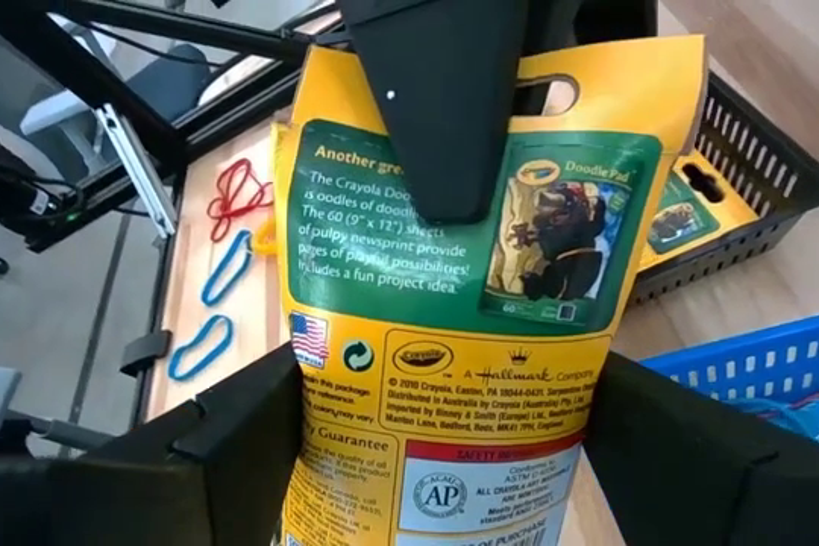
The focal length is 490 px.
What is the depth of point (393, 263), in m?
0.078
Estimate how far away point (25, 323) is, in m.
2.345
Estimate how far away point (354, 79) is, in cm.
8.3
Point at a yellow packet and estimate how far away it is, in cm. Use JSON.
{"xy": [449, 376], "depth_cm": 8.1}
